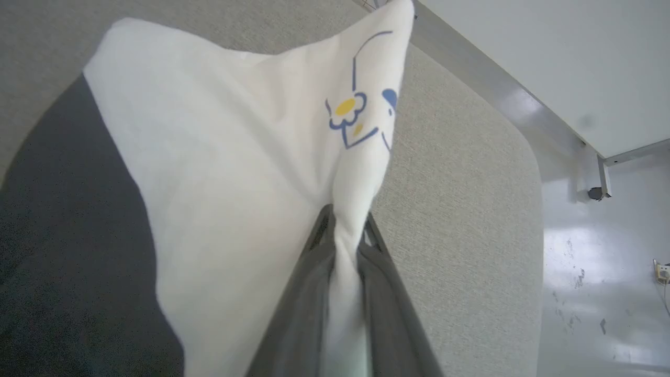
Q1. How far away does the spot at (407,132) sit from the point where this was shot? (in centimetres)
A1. Approximately 25.1 cm

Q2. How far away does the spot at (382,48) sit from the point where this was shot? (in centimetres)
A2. Approximately 11.0 cm

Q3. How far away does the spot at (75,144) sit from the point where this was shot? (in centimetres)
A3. Approximately 13.6 cm

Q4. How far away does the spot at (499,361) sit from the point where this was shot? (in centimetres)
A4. Approximately 23.2 cm

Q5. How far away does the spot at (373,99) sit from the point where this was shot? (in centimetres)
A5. Approximately 10.6 cm

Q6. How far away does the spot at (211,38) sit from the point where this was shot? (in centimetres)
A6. Approximately 19.1 cm

